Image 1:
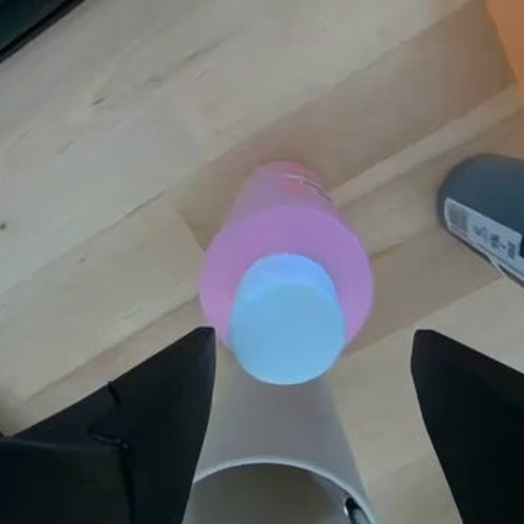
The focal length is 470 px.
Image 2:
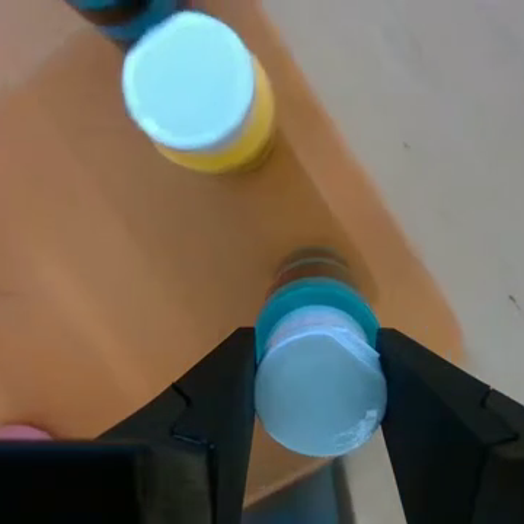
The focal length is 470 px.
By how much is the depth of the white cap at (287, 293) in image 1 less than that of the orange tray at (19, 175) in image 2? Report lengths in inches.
3.8 in
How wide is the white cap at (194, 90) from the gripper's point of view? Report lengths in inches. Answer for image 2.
~1.0 in
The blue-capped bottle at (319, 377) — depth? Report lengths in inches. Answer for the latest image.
~3.6 in
